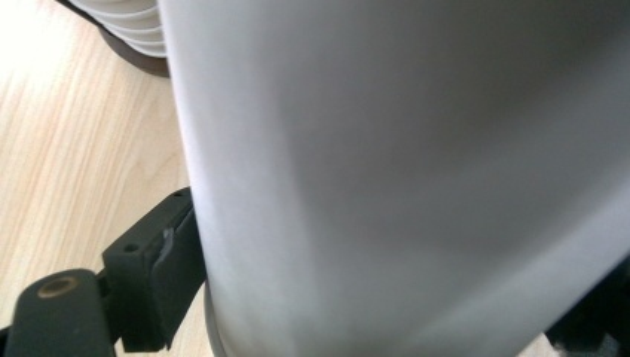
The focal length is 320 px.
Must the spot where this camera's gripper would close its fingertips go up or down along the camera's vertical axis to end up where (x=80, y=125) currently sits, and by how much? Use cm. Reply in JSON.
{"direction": "up", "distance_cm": 4.1}

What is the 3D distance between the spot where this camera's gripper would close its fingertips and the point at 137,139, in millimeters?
152

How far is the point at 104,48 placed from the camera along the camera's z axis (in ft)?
0.678

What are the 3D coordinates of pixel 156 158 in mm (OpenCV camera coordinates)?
(-98, -13, 198)

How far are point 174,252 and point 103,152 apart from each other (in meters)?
0.168

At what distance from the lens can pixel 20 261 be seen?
0.196 meters

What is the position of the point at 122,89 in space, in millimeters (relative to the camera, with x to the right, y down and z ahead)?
(-122, -56, 203)

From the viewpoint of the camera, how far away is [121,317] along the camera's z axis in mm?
62

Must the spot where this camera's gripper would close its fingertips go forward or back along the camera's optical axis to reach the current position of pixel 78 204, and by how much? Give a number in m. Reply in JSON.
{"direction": "forward", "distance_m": 0.084}

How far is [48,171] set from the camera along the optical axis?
0.200m

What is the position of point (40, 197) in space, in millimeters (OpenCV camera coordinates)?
(-171, 11, 199)

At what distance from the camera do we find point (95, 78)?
0.205 m

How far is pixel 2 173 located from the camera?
20.2 centimetres

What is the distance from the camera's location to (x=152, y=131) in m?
0.200

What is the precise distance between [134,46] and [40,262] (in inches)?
5.61

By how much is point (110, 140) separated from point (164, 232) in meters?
0.167

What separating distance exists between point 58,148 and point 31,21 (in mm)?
88

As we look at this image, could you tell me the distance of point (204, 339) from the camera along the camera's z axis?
18.7 centimetres

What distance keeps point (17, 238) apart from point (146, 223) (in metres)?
0.196

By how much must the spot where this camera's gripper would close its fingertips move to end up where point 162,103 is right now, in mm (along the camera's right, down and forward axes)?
(-105, -55, 88)

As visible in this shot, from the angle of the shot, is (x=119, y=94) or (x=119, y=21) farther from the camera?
(x=119, y=94)

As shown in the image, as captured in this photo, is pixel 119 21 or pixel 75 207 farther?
pixel 75 207

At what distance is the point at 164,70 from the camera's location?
19.4cm

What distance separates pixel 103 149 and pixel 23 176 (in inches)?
2.11
